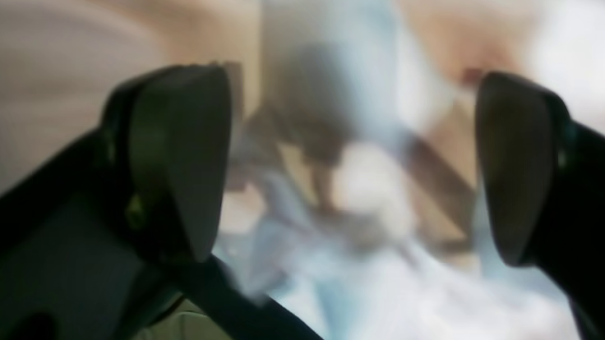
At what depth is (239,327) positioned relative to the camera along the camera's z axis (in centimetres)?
22.8

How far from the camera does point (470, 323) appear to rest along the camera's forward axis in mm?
177

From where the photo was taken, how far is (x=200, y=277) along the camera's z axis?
0.737 ft

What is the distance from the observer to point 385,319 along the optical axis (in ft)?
0.587

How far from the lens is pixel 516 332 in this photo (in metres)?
0.173

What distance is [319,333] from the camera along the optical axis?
0.210 m
